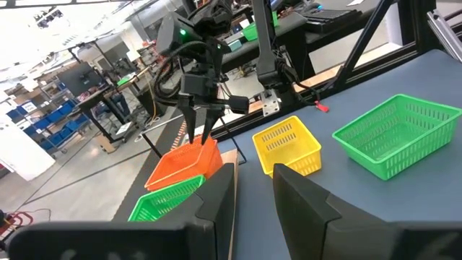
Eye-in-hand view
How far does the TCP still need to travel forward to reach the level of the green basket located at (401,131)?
It's 312mm.

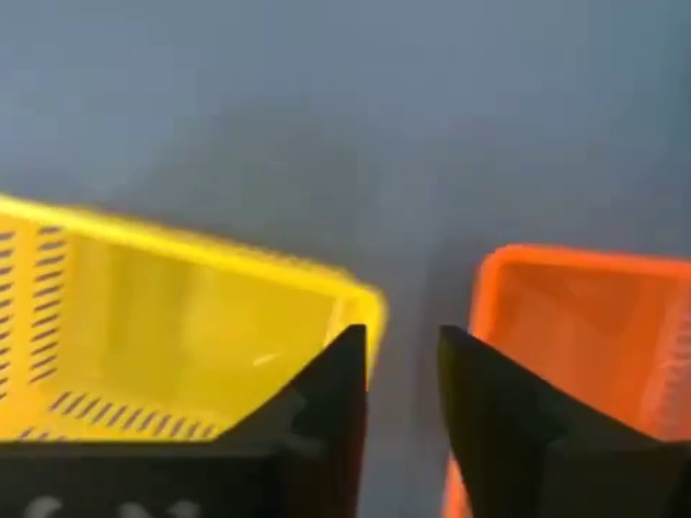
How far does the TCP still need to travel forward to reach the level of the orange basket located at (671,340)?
It's 99mm.

